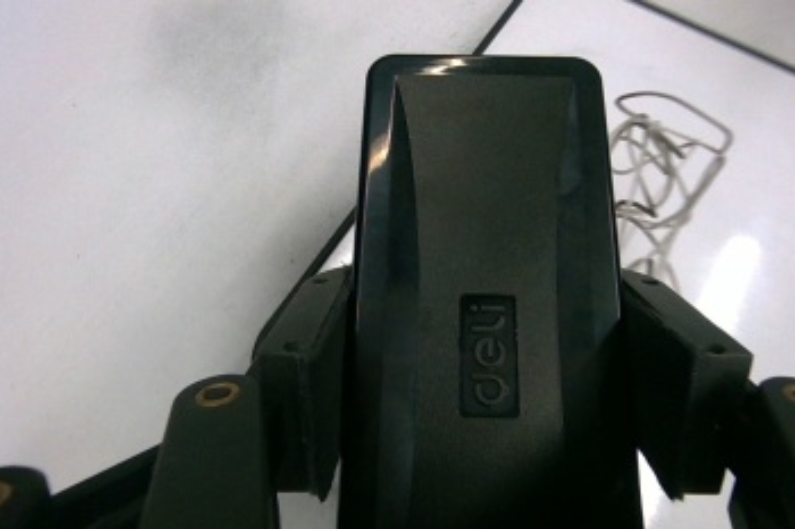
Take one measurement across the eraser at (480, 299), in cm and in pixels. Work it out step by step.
True size: about 4.3 cm
Opposite edges: (355, 299), (618, 299)
Size in pixels = 618 - 355 = 263 px
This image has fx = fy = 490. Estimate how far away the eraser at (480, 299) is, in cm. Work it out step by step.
Distance from the camera = focal length * true size / size in pixels = 490 * 4.3 / 263 = 8.0 cm
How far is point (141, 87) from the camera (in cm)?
18.5
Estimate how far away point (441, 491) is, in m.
0.072
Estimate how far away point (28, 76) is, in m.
0.186
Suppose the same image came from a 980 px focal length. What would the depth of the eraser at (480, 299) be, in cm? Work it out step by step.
Distance from the camera = focal length * true size / size in pixels = 980 * 4.3 / 263 = 16.0 cm
